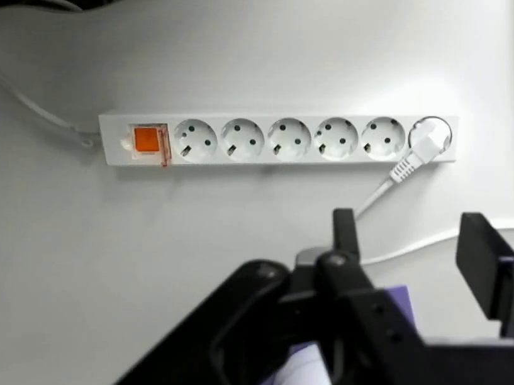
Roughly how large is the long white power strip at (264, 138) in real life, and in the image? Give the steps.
True size: about 28.2 cm
Edge pixels: (102, 138), (409, 138)
Size in the image = 409 - 102 = 307 px
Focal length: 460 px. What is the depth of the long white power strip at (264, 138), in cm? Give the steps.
Distance = focal length * true size / size in the image = 460 * 28.2 / 307 = 42.3 cm
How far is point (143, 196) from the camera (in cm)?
48.0
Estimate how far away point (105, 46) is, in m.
0.43
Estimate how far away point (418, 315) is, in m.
0.54
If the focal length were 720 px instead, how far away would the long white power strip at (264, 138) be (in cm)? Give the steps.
Distance = focal length * true size / size in the image = 720 * 28.2 / 307 = 66.1 cm
